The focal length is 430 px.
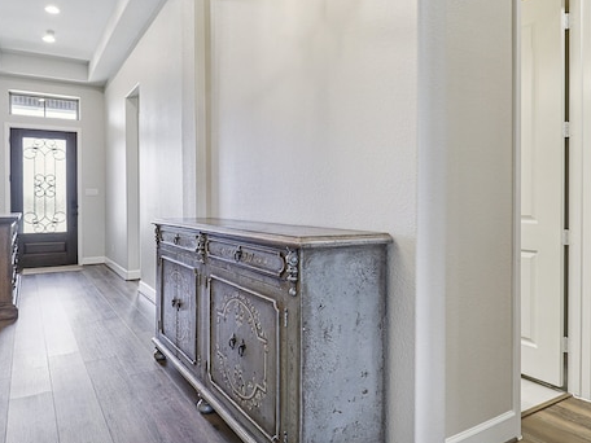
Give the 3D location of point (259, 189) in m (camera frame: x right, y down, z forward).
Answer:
(-0.22, -0.19, 2.57)

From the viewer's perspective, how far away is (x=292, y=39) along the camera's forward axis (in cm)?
221

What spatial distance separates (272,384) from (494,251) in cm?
108

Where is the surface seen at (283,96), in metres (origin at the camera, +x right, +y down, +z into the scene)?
(-0.07, -0.68, 2.30)

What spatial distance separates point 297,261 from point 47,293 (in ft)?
14.8

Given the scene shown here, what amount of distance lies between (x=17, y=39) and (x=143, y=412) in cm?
572

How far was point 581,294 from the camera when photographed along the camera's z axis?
2.45m

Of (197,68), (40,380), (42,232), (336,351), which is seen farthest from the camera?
(42,232)

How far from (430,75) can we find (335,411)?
4.03 feet

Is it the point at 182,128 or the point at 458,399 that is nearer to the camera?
the point at 458,399

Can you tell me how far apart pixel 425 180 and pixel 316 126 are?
27.0 inches

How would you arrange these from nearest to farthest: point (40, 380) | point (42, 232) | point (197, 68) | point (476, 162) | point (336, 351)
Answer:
point (336, 351) < point (476, 162) < point (40, 380) < point (197, 68) < point (42, 232)

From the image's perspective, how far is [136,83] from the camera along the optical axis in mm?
5168

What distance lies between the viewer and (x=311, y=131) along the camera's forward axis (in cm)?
207

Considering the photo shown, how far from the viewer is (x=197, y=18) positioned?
316 cm

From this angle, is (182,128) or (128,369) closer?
(128,369)

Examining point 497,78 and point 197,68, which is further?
point 197,68

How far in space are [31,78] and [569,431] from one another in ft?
24.7

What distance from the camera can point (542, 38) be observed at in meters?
2.53

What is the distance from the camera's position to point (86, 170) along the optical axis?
22.5ft

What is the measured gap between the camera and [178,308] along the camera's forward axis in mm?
2515

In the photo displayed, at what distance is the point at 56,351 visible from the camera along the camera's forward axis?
3034mm

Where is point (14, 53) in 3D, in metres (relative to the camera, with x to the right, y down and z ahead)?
(-4.16, -2.49, 6.04)
